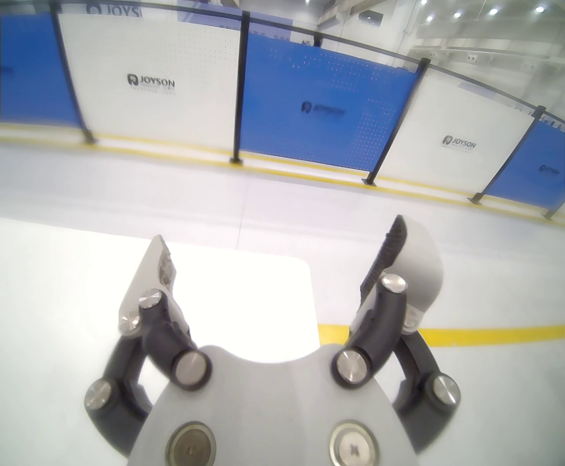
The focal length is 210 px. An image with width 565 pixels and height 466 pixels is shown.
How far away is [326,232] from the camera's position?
152.9cm

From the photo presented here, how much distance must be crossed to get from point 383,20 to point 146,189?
2223 millimetres

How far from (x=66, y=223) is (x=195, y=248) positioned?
53.77 inches

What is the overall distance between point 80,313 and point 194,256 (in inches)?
8.09

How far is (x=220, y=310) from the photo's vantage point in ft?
1.225

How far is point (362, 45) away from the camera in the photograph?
1.568 meters

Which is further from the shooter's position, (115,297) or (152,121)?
(152,121)

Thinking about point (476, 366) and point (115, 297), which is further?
point (476, 366)

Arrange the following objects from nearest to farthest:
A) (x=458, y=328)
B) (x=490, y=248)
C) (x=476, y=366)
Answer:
1. (x=476, y=366)
2. (x=458, y=328)
3. (x=490, y=248)

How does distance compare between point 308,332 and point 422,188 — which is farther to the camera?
point 422,188

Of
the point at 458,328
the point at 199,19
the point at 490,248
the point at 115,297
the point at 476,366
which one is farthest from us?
the point at 490,248

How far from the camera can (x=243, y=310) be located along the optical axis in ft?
1.242

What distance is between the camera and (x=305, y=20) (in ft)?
4.938

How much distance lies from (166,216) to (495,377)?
6.960 feet

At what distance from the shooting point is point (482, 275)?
1.474 metres

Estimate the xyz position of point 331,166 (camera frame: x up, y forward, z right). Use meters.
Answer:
(0.611, 2.182, 0.554)

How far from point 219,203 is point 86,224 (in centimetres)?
82.6

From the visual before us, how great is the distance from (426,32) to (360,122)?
817 mm

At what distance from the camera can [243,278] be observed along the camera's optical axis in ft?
1.408

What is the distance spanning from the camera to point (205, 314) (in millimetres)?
364

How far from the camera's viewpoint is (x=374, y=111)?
1845mm

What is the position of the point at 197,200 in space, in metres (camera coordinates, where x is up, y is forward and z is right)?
(0.187, 1.569, -0.597)

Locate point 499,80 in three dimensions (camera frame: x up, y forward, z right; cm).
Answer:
(128.6, 166.6, 197.2)
